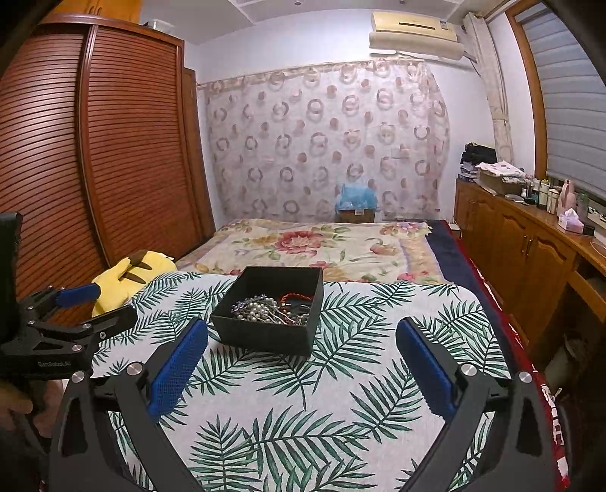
1. Camera-wise, the open black box at <265, 333> or the yellow plush toy at <129, 272>, which is closer?
The open black box
2. What is the distance between the camera and the spot at pixel <235, 273>? No need to be exact. Spell it out.
One hundred three centimetres
3. How far is the spot at pixel <202, 213> from me, looking through this camera? No need to be exact. Spell it out.
One hundred forty-five centimetres
4. Say the depth of the spot at pixel <107, 224>. No need to be exact. Spell it out.
Seventy-three centimetres
5. From the camera's point of view, is the spot at pixel <262, 394> or the spot at pixel <256, 439> farther away?
The spot at pixel <262, 394>
6. From where this photo was taken, how far away is the spot at pixel <436, 154>? No need to be exact. Spell it out.
One hundred seventy centimetres
7. Check whether the distance from the camera to the spot at pixel <255, 215> is below 500 centimetres.
Yep
